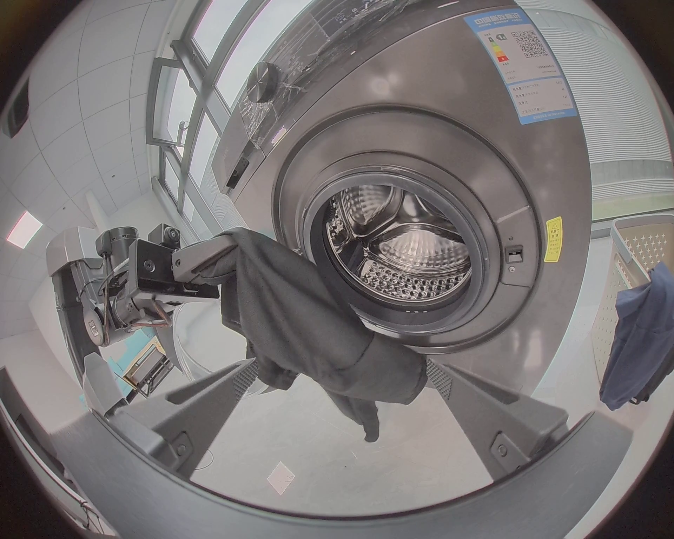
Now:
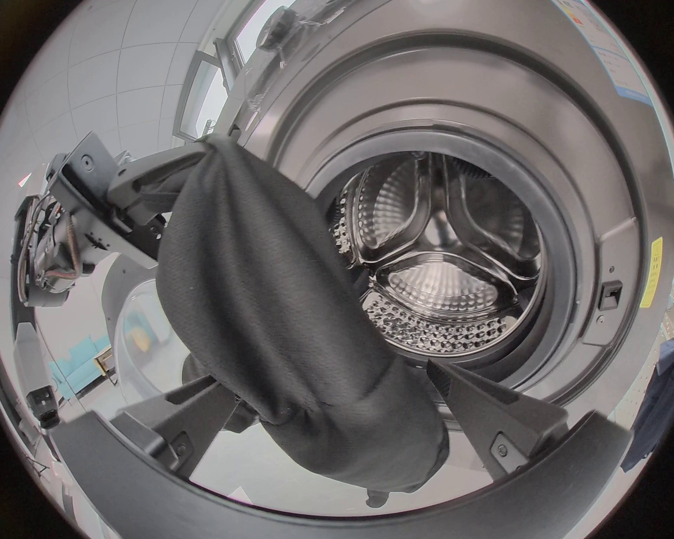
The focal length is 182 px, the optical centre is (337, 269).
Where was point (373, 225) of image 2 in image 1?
[360, 203]
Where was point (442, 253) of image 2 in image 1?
[418, 224]
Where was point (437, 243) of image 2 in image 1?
[414, 214]
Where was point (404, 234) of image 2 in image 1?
[387, 210]
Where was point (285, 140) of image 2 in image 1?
[288, 172]
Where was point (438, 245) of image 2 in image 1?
[415, 216]
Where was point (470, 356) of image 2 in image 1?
[439, 299]
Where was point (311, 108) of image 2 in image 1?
[303, 153]
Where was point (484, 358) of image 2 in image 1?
[448, 299]
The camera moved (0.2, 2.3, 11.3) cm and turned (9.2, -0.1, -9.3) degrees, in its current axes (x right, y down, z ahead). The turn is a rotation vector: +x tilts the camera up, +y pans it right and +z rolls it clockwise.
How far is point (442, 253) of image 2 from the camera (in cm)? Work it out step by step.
Same point in image 1: (418, 224)
Lens distortion: too large to triangulate
Depth by eye: about 39.1 cm
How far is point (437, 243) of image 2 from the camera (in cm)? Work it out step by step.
Same point in image 1: (414, 214)
Lens distortion: too large to triangulate
Depth by eye: about 39.1 cm
